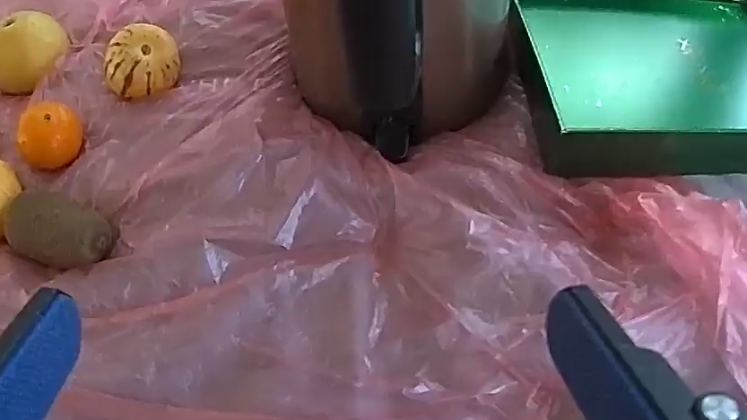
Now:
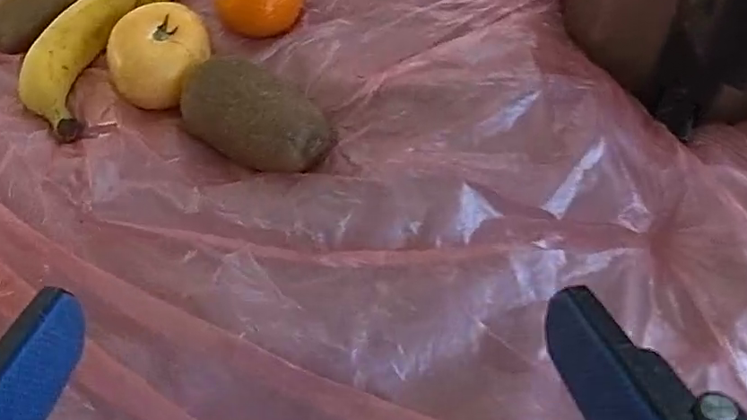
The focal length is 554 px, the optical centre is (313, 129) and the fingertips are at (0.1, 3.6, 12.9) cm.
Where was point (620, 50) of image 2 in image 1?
[336, 102]
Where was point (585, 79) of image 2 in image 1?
[305, 135]
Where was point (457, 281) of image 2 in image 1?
[213, 312]
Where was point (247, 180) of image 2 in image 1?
[57, 278]
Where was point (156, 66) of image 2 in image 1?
out of view
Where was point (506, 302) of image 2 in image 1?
[253, 319]
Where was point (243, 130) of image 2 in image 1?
[47, 243]
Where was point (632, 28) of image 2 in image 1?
[336, 82]
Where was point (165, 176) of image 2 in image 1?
[2, 288]
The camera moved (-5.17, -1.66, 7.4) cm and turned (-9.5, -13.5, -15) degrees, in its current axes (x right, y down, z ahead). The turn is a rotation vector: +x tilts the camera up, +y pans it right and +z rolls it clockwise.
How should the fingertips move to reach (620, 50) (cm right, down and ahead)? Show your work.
In image 1: (336, 102)
Lens distortion: too large to triangulate
Estimated depth ≈ 24.2 cm
Right of the camera ≈ 15.2 cm
Down from the camera ≈ -3.9 cm
From the fingertips = (right, down, depth) - fingertips = (15.2, -3.9, 24.2) - (0.1, 3.6, 12.9) = (15.1, -7.5, 11.3) cm
Would the fingertips close on that exact spot? no
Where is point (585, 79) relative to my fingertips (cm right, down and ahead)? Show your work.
In image 1: (305, 135)
Lens distortion: too large to triangulate
Estimated depth ≈ 23.5 cm
Right of the camera ≈ 12.7 cm
Down from the camera ≈ -2.3 cm
From the fingertips = (right, down, depth) - fingertips = (12.7, -2.3, 23.5) - (0.1, 3.6, 12.9) = (12.6, -5.9, 10.6) cm
Would the fingertips close on that exact spot? no
